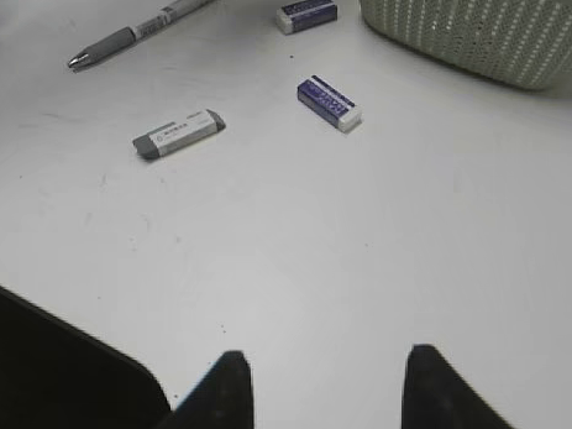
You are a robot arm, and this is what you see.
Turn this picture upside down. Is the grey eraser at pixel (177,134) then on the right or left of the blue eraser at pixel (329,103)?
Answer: right
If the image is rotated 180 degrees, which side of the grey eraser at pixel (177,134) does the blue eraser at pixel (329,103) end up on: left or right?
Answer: left
